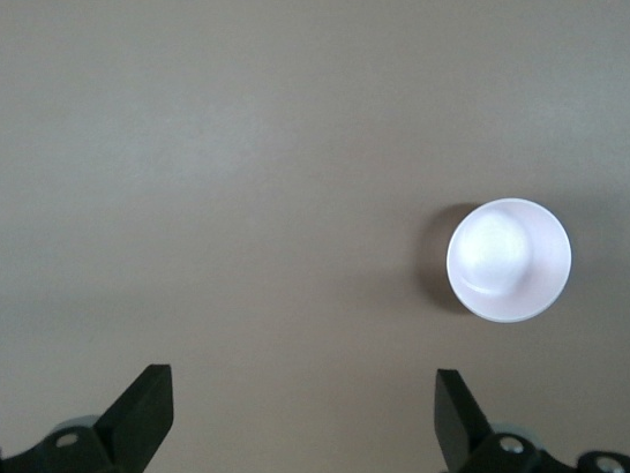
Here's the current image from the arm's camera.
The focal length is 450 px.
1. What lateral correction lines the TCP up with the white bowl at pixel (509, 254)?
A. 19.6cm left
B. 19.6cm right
B
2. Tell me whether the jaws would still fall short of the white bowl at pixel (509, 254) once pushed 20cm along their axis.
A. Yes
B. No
A
